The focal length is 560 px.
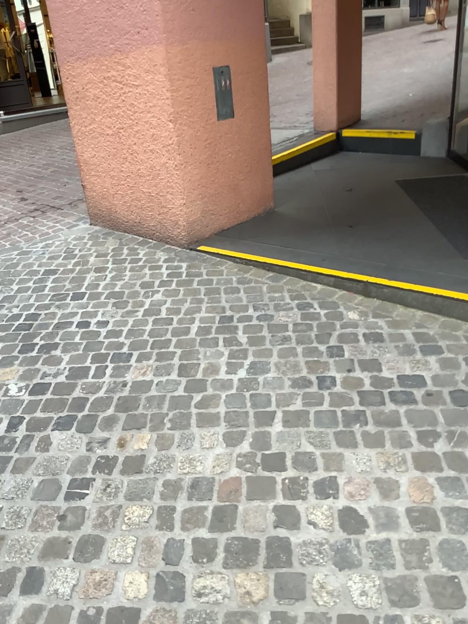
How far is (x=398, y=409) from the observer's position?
6.94 feet

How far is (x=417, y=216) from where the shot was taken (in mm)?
3682

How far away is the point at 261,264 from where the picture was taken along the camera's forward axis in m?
3.21

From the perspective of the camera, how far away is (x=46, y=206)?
4.65 meters

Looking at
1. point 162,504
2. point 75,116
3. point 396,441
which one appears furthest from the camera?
point 75,116

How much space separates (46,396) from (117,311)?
2.27 feet

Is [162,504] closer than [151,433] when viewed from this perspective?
Yes

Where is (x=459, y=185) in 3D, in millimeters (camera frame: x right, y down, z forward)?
(1717, -963, 4248)

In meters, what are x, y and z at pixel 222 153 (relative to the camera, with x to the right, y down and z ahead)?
(-0.07, -1.02, 3.61)

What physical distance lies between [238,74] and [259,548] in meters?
2.88

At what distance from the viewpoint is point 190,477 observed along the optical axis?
6.32ft

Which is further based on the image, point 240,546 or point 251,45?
point 251,45

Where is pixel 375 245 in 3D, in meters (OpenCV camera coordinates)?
(0.82, -0.38, 3.24)

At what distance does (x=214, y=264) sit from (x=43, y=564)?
1984 mm

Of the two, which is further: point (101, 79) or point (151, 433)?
point (101, 79)

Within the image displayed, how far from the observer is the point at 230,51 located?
3.42m

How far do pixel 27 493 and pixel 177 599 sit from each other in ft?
2.26

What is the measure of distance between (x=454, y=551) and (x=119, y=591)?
37.8 inches

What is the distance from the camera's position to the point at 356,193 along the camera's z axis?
4354 mm

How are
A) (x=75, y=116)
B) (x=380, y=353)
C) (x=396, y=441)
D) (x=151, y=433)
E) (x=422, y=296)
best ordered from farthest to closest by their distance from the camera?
(x=75, y=116), (x=422, y=296), (x=380, y=353), (x=151, y=433), (x=396, y=441)

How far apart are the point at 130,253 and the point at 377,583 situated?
99.5 inches

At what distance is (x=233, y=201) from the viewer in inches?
149

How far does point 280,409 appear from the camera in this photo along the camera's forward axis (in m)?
2.17
